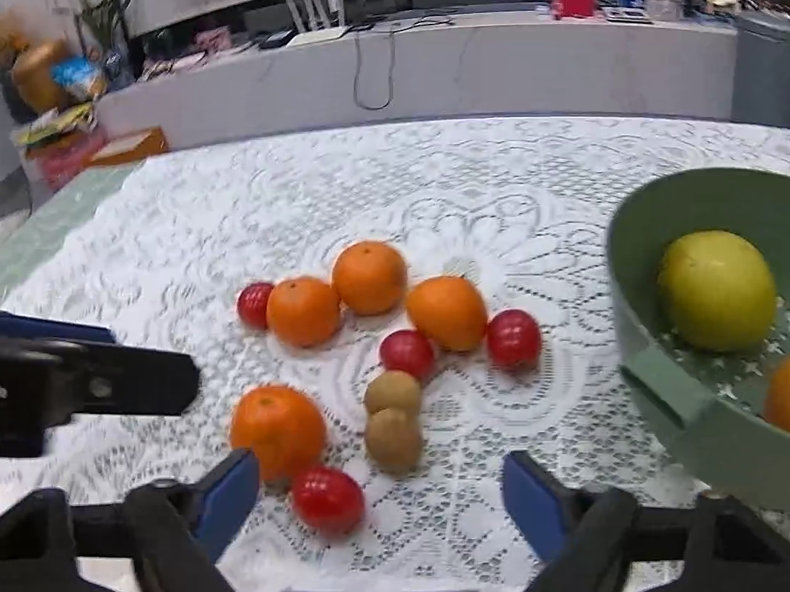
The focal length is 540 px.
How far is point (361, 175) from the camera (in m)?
0.505
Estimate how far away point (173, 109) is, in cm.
188.8
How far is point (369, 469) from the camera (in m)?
0.256
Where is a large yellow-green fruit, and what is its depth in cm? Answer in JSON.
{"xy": [715, 283], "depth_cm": 23.0}
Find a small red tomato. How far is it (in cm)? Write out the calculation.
Position in the image: (326, 498)
Edge pixels: (292, 485), (363, 514)
Size in pixels = √((363 - 292)² + (514 - 485)²) = 77 px
Real size ≈ 3.3 cm
Depth = focal length · real size / size in pixels = 540 · 3.3 / 77 = 23.1 cm
